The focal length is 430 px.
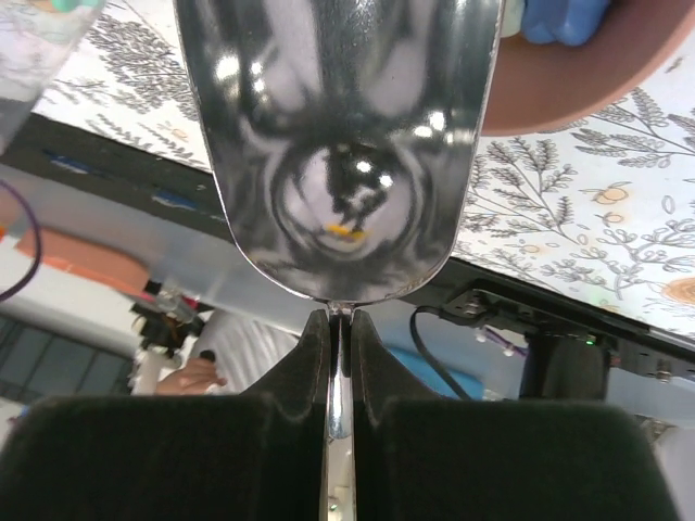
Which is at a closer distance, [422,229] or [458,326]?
[422,229]

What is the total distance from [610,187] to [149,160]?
288 millimetres

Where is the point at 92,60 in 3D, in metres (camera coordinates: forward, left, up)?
(0.213, 0.129, 0.104)

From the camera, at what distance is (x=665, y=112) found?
0.464 feet

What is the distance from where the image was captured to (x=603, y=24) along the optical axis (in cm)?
10.0

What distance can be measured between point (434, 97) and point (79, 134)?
0.996 feet

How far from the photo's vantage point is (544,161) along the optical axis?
0.593 feet

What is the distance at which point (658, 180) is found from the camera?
17.0 centimetres

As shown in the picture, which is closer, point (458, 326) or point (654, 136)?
point (654, 136)

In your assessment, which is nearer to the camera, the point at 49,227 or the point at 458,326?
the point at 458,326

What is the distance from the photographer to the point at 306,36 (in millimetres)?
79

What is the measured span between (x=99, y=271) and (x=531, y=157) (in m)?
0.615

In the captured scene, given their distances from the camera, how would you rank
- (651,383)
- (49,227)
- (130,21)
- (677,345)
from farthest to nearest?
(49,227), (651,383), (677,345), (130,21)

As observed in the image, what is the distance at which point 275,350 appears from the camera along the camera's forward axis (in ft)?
3.245

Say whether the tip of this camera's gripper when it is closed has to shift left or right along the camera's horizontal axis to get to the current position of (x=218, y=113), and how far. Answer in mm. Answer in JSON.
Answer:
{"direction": "left", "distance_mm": 27}

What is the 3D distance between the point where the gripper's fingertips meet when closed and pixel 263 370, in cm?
87.2

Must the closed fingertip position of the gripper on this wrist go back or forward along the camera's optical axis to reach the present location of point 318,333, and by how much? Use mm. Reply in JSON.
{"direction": "back", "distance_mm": 34}

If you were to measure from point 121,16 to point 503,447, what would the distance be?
217 millimetres

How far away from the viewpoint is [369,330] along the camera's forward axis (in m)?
0.120

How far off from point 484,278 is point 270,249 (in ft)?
0.778

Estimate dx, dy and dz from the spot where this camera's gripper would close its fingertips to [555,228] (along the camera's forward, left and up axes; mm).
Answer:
(75, -111, 39)

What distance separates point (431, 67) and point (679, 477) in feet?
2.267

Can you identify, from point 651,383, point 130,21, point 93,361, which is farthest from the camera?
point 93,361

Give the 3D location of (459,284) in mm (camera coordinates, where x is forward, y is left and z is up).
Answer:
(337, -88, -15)

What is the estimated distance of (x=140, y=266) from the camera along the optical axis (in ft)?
2.140

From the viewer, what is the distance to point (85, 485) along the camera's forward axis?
0.031 metres

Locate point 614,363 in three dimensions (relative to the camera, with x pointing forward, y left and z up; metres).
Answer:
(0.369, -0.233, -0.085)
